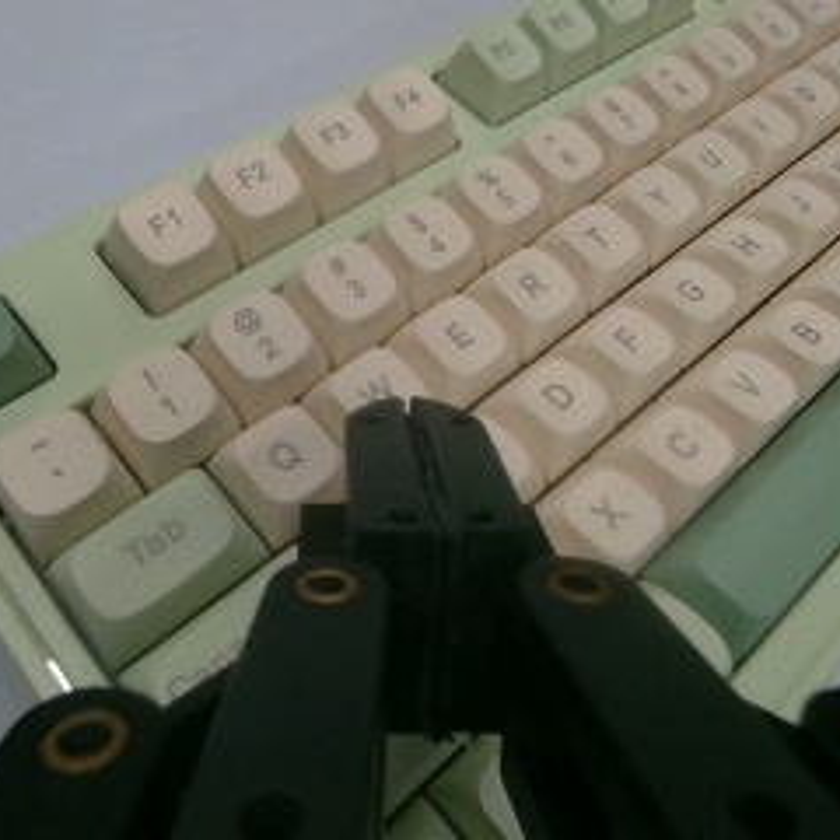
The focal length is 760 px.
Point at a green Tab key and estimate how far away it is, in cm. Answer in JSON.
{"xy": [155, 544], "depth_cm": 10.7}
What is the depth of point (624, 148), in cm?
15.6
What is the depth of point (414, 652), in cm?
7.5
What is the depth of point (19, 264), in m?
0.13
